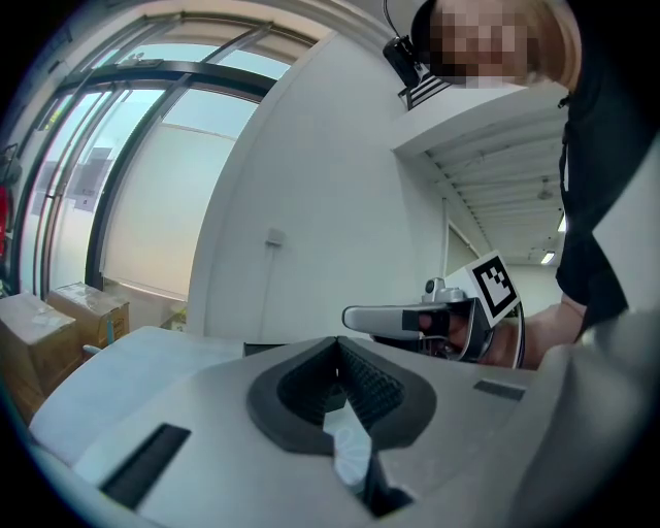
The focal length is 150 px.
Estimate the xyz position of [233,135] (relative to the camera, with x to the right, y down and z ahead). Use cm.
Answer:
(-77.9, -100.5, 90.3)

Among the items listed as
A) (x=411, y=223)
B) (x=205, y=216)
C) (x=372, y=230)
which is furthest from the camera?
(x=411, y=223)

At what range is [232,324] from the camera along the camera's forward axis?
0.69 meters

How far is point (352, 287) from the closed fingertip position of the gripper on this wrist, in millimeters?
965

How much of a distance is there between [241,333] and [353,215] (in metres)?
1.00

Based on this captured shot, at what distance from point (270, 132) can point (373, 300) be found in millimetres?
1363

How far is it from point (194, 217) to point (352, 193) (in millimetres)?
1117

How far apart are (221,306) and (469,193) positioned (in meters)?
3.21

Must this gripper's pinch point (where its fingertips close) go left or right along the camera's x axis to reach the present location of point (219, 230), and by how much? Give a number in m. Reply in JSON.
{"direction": "left", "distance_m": 0.558}

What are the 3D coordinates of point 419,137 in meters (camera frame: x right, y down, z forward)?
(0.791, -1.137, 1.080)

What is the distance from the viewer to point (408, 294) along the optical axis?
1.41 meters

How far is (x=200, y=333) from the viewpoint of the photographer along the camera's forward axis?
23.49 inches

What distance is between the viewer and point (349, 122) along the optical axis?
1.04 m

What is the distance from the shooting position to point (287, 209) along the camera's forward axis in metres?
0.83

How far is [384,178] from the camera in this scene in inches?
48.14

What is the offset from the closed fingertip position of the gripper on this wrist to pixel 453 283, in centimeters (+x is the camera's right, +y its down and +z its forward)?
(13.7, -2.8, 4.9)

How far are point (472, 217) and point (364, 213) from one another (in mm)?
2840

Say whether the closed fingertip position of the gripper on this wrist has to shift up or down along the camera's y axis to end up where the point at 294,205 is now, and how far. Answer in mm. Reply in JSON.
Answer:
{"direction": "up", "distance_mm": 380}

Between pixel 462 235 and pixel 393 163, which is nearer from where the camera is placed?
pixel 393 163

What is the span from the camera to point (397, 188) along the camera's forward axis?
4.317ft

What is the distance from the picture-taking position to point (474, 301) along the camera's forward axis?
4.68 inches

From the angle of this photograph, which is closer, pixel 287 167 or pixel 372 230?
pixel 287 167

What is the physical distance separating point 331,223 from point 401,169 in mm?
1063

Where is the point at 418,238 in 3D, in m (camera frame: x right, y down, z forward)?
(0.891, -0.246, 1.484)

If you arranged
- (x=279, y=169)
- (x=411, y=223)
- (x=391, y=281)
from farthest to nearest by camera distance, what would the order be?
1. (x=411, y=223)
2. (x=391, y=281)
3. (x=279, y=169)

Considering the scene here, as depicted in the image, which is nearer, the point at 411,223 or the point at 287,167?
the point at 287,167

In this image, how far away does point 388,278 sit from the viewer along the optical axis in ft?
4.08
